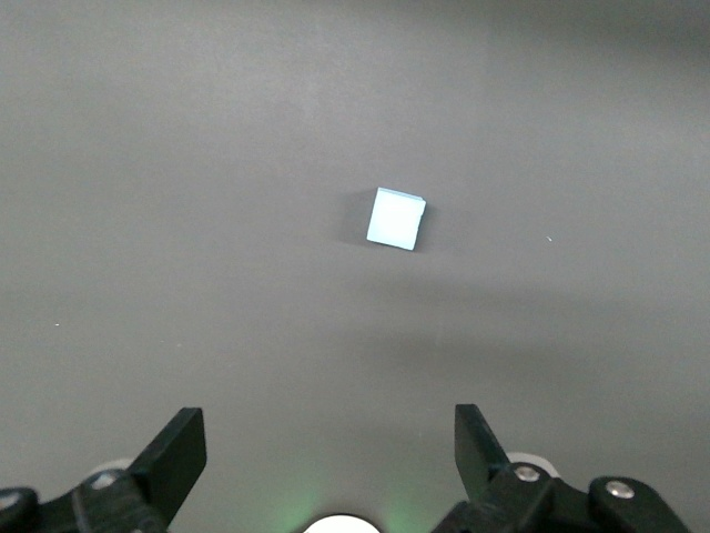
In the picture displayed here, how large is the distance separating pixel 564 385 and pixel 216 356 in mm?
505

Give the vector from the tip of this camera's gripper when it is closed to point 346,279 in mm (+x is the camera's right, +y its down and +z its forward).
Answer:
(-6, -51, 431)

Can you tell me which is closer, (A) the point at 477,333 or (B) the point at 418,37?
(B) the point at 418,37

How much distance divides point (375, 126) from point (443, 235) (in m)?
0.17

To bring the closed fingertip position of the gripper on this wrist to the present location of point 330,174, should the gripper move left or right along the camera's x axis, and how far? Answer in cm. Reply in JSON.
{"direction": "left", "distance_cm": 2.7}

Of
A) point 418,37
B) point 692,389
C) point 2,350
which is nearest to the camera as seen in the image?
point 418,37

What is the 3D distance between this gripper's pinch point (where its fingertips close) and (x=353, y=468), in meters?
0.56

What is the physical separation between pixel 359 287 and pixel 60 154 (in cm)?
44.2

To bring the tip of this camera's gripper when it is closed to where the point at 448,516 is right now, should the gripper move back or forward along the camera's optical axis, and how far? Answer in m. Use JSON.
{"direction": "back", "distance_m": 0.080}

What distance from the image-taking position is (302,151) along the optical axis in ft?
1.83

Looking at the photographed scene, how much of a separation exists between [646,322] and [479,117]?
14.22 inches

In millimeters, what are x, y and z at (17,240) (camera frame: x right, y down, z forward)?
(-485, -44, 606)

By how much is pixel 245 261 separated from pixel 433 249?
25.8 centimetres

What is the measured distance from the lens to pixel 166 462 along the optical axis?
12.1cm

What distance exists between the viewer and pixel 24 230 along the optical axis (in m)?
0.60

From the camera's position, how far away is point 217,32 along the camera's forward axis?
530 mm

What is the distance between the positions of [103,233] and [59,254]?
0.252ft

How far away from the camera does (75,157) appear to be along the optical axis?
57.4 centimetres

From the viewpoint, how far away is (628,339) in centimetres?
59.1

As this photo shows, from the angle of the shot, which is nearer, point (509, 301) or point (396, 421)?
point (509, 301)

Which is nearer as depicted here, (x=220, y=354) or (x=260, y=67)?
(x=260, y=67)

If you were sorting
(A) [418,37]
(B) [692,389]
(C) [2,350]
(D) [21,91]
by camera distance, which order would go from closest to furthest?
1. (A) [418,37]
2. (D) [21,91]
3. (B) [692,389]
4. (C) [2,350]

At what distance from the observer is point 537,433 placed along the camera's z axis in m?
0.63

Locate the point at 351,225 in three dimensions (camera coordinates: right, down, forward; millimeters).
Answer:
(-10, -61, 577)

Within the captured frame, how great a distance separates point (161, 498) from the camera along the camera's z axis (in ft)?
0.39

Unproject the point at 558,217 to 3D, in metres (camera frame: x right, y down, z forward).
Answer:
(0.261, -0.071, 0.559)

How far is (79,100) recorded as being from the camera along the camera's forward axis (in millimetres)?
557
